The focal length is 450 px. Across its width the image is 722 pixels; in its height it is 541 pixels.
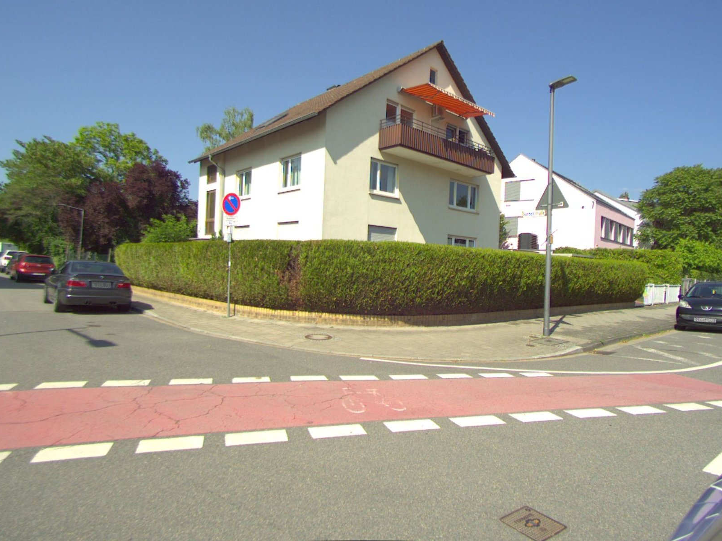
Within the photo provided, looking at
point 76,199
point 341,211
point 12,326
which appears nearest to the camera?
point 12,326

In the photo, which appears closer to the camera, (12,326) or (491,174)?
(12,326)

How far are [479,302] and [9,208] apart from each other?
148 ft

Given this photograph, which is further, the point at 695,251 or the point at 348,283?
the point at 695,251

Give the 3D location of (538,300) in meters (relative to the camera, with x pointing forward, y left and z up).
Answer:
(13.63, -5.41, -0.87)

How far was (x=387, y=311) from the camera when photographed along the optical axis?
10.6 metres

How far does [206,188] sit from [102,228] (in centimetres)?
1475

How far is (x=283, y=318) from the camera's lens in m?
10.8

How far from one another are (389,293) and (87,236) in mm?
32648

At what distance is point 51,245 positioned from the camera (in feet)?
110

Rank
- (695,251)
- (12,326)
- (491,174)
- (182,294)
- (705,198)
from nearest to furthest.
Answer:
(12,326) → (182,294) → (491,174) → (695,251) → (705,198)

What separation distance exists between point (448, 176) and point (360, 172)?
582 centimetres

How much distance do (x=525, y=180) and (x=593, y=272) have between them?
74.1ft

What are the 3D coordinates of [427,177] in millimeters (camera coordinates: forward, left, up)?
(21227, -3174, 4242)

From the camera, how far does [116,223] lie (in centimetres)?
3673

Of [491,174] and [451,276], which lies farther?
[491,174]

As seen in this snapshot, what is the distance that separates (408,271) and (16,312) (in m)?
9.68

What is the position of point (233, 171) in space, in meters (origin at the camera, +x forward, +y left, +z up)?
(23.40, 6.67, 5.00)

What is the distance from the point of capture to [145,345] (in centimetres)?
749

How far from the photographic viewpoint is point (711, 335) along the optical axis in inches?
466

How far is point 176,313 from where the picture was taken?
12159mm

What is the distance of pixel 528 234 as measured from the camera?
34471mm

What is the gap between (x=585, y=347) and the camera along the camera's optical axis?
9.38 m
